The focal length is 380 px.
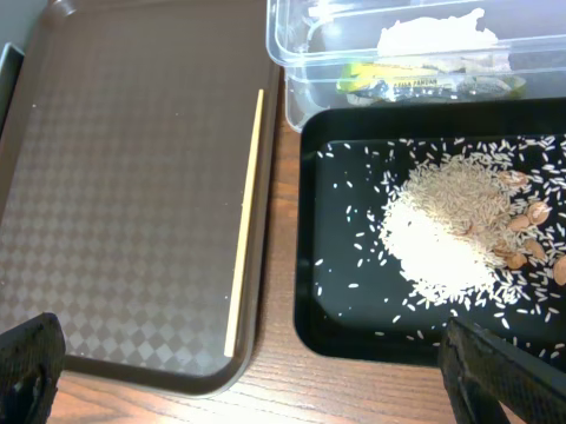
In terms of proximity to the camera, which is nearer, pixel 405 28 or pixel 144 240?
pixel 405 28

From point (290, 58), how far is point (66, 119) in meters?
0.277

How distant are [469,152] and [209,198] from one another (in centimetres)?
22.0

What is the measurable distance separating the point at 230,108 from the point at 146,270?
171mm

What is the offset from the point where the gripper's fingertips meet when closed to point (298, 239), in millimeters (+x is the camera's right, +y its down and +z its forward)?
(21, -13, 210)

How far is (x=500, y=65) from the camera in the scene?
10.05 inches

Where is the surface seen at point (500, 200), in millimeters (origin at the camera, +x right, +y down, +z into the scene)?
(165, -9, 307)

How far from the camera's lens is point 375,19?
1.189 ft

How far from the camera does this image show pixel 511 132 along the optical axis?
1.036 feet

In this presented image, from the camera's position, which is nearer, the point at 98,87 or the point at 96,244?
the point at 96,244

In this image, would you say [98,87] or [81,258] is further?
[98,87]

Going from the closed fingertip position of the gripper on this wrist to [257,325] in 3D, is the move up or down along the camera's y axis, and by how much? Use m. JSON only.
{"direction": "down", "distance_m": 0.058}

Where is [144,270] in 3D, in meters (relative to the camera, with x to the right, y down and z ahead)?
(-0.126, 0.053, 0.338)

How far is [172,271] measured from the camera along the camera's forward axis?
33.3cm

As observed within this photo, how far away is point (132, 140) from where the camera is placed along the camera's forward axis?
1.224 ft

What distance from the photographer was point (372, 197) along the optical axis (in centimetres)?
32.3

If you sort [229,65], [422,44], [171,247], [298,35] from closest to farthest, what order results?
[298,35]
[422,44]
[171,247]
[229,65]

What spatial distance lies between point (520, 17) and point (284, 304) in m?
0.315

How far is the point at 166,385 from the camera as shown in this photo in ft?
1.006

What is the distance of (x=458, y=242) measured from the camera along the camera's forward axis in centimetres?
30.3

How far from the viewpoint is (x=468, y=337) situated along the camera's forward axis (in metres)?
0.089

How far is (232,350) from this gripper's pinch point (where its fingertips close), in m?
0.226

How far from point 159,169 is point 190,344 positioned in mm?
165

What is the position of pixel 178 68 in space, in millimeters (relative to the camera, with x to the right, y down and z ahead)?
(-108, -148, 386)

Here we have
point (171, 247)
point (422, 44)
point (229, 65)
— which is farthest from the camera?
point (229, 65)

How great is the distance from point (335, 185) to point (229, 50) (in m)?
0.179

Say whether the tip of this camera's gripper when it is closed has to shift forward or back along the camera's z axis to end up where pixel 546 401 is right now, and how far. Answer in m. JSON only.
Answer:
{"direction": "back", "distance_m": 0.027}
